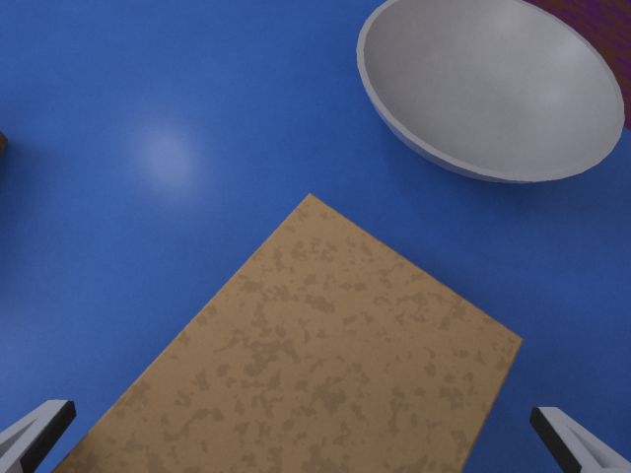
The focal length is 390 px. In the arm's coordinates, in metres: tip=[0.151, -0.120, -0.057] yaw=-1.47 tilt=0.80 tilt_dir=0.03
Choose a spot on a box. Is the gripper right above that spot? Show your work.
Box: pixel (313, 369)
Spot straight below the gripper: (304, 411)
Error right in the picture ≈ 0.001 m
Error up in the picture ≈ 0.010 m
Picture right, in the arm's axes = (cos(yaw), sin(yaw)) = (cos(-1.47), sin(-1.47)) = (0.101, -0.995)
Picture up, in the arm's axes = (-sin(yaw), cos(yaw)) = (0.995, 0.101)
Move = error right · picture right + error up · picture up = 0.001 · (0.101, -0.995) + 0.010 · (0.995, 0.101) = (0.010, 0.000) m
Target = tip + move = (0.151, -0.120) + (0.010, 0.000) = (0.161, -0.120) m
Length of the move = √(0.010² + 0.000²) = 0.010 m
Lined up (within 0.02 m)? 0.010 < 0.02, so yes
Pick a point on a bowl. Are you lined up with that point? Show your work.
Bowl: pixel (490, 88)
Spot straight below the gripper: (304, 411)
Error right in the picture ≈ 0.092 m
Error up in the picture ≈ 0.153 m
Picture right, in the arm's axes = (cos(yaw), sin(yaw)) = (cos(-1.47), sin(-1.47)) = (0.101, -0.995)
Picture up, in the arm's axes = (-sin(yaw), cos(yaw)) = (0.995, 0.101)
Move = error right · picture right + error up · picture up = 0.092 · (0.101, -0.995) + 0.153 · (0.995, 0.101) = (0.162, -0.076) m
Target = tip + move = (0.151, -0.120) + (0.162, -0.076) = (0.313, -0.196) m
Length of the move = √(0.162² + (-0.076)²) = 0.179 m
Lined up (within 0.02 m)? 0.179 ≥ 0.02, so no
